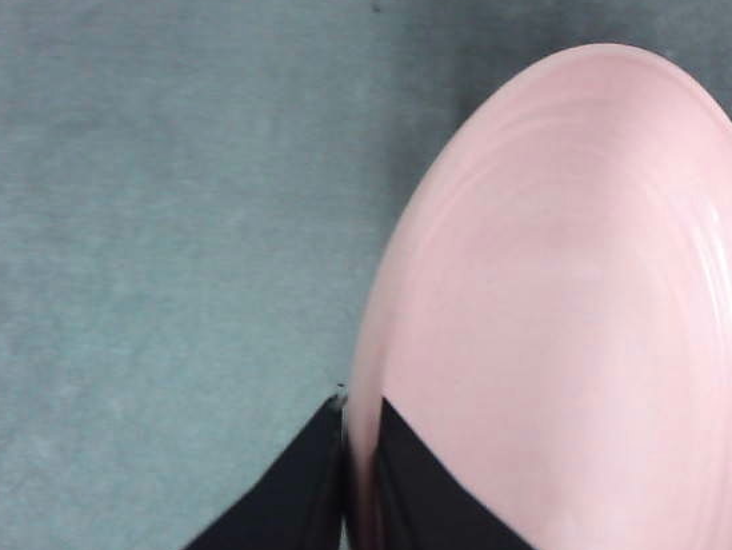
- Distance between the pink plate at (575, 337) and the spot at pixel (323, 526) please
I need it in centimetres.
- Approximately 12.7 centimetres.
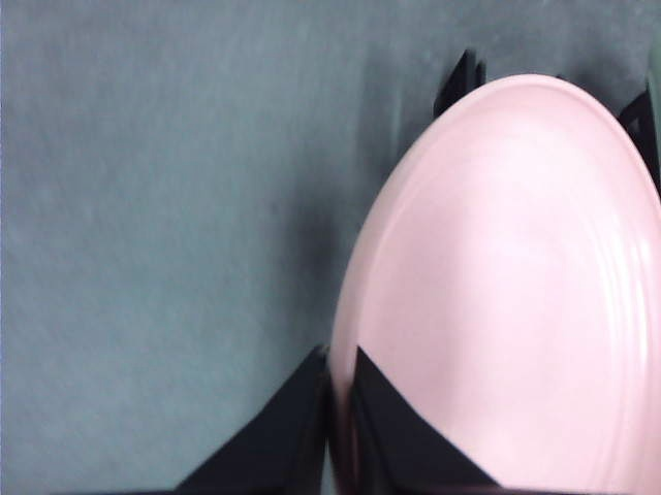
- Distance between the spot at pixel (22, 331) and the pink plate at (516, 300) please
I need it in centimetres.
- Approximately 33.3 centimetres.
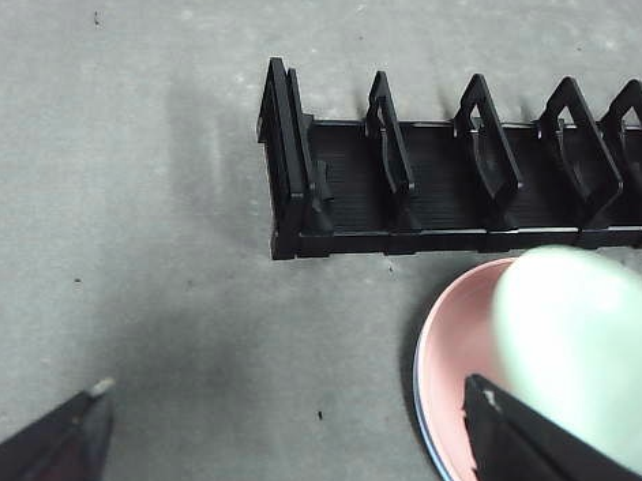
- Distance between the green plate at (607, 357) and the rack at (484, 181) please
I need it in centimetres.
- Approximately 15.0 centimetres.
